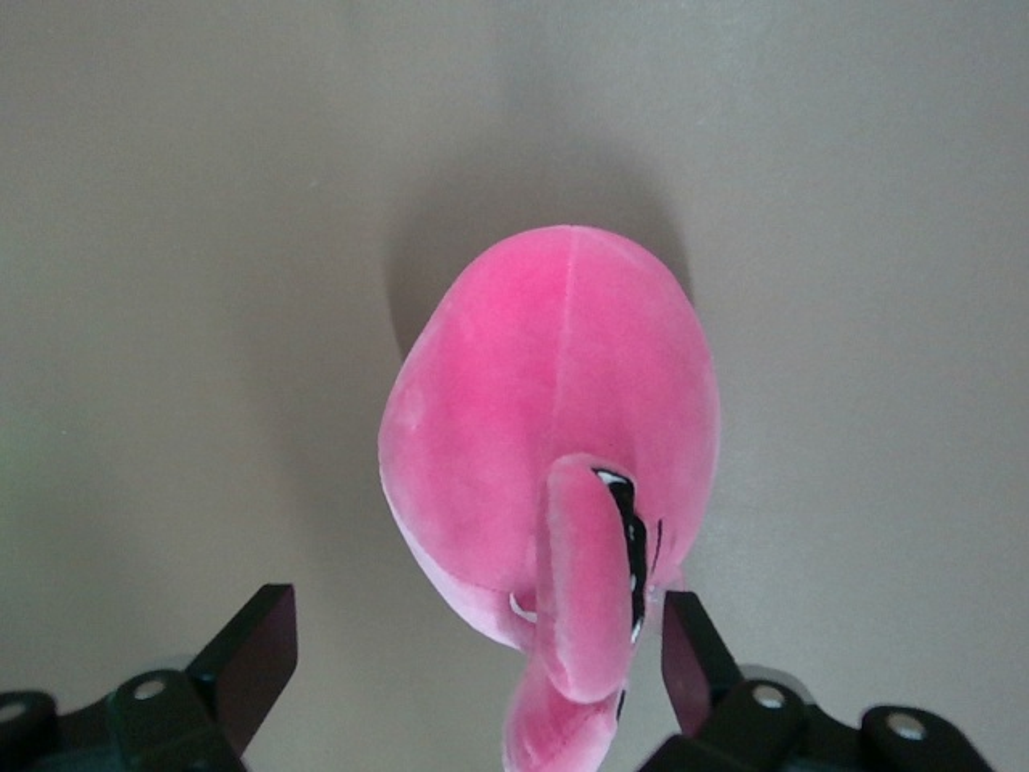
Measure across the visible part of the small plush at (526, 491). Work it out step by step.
Physical size ≈ 12.8 cm
Edge pixels: (380, 445), (690, 543)
Size in pixels = √((690 − 380)² + (543 − 445)²) = 325 px
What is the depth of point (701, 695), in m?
0.117
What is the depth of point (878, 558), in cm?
33.8
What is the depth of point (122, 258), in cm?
34.6
